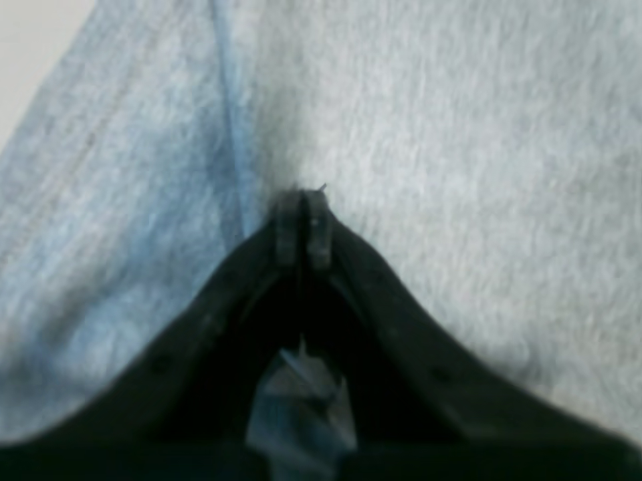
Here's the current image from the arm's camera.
(1) I'd like the distance from the camera to point (243,79). Use meters.
Solution: 0.118 metres
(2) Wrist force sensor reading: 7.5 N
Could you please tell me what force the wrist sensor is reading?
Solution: The wrist force sensor is reading 7.5 N.
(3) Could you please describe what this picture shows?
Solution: It is a close-up, slightly blurry view of a dark gripper with its fingertips together over light bluish-grey fabric that has a few folds in it.
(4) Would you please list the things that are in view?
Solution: A dark gripper, a piece of bluish-grey fabric and a bit of a pale surface in the top left corner.
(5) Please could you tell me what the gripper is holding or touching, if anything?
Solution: The gripper's fingertips appear to be touching or pinching the bluish-grey fabric.
(6) At what distance from the camera does the point near (473,166) appear? Use meters.
Solution: 0.123 metres
